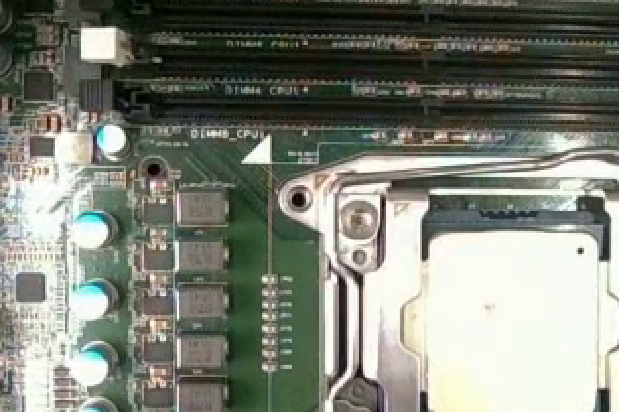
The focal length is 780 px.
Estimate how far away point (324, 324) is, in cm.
17.4
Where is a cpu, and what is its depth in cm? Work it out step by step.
Position in the image: (517, 324)
Edges: (407, 326), (598, 326)
Span in the image = 598 − 407 = 191 px
Actual span ≈ 4.3 cm
Depth = focal length × actual span ÷ span in the image = 780 × 4.3 ÷ 191 = 17.6 cm
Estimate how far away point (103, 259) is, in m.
0.175
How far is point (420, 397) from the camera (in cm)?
17.5
